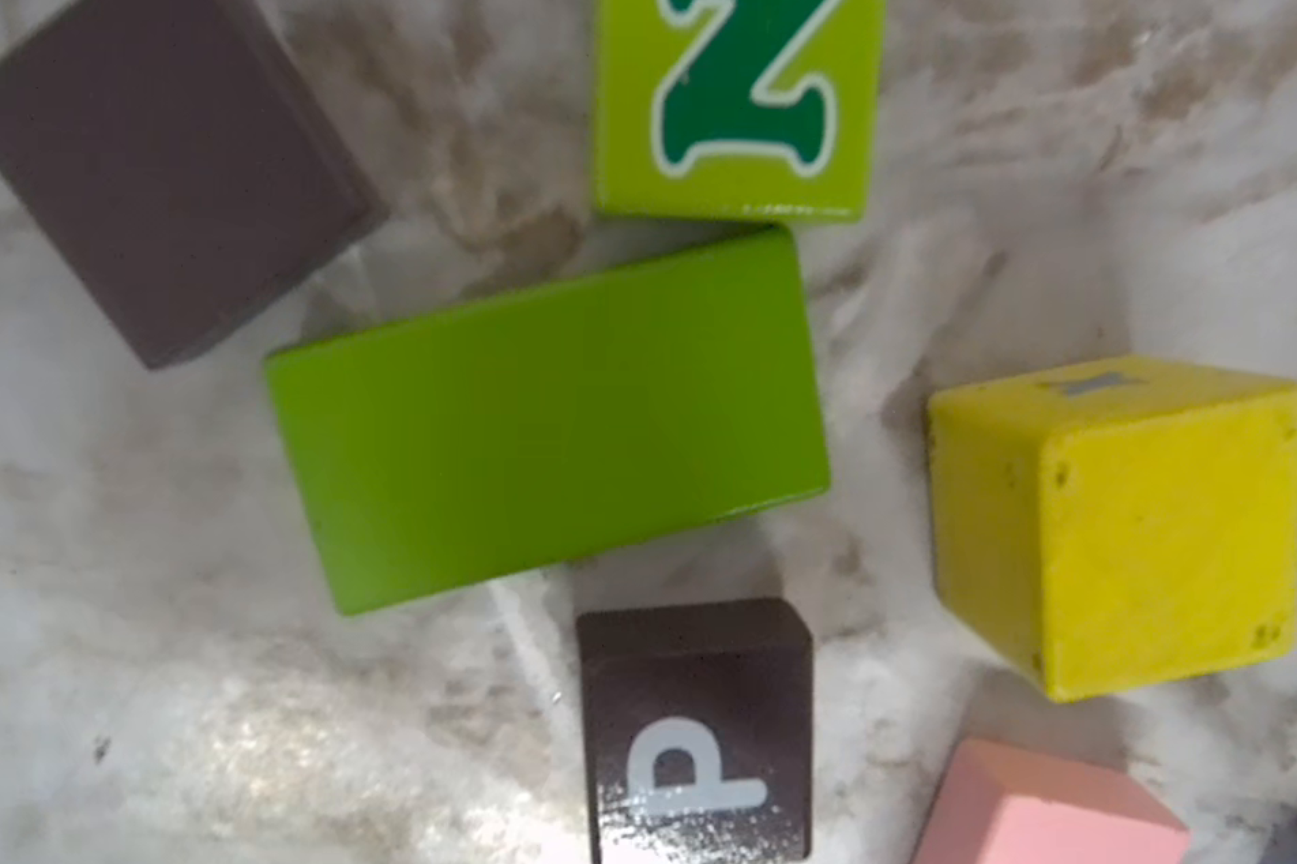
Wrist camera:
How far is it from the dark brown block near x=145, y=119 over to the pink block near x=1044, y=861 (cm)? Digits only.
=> 13.6
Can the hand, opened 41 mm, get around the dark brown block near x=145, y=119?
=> Yes
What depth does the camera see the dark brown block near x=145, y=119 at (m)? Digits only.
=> 0.090
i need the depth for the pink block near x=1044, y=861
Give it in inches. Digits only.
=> 4.9
